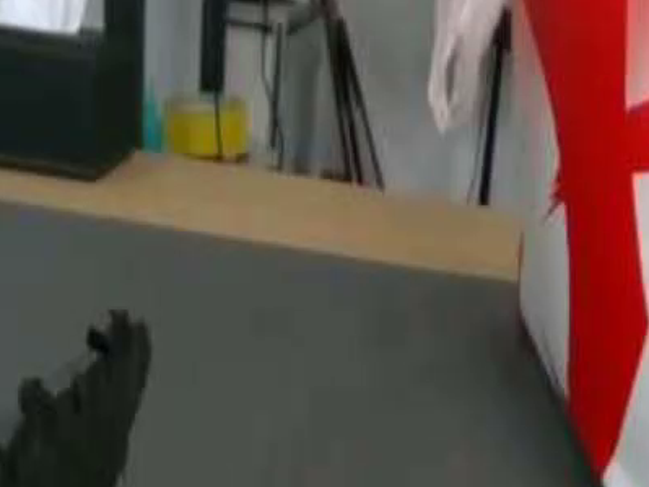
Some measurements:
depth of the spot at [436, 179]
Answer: 3.13m or so.
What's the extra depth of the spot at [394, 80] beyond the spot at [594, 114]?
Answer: The spot at [394, 80] is 2.72m farther back.
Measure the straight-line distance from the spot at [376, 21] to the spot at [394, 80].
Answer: Estimated: 0.18m.
